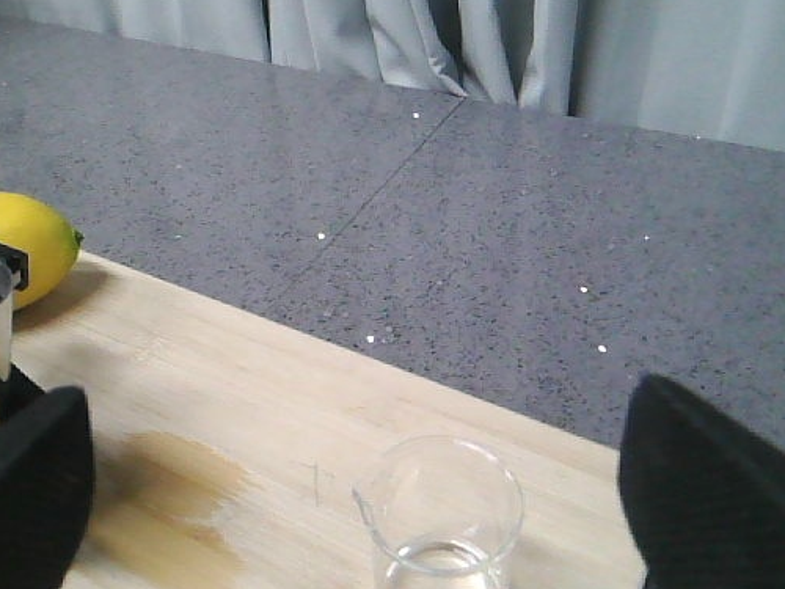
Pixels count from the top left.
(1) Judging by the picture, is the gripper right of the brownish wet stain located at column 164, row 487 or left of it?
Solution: right
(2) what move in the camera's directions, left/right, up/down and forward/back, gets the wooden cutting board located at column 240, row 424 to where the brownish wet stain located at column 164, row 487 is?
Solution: left: 2.7 cm, then down: 1.9 cm, then back: 2.6 cm
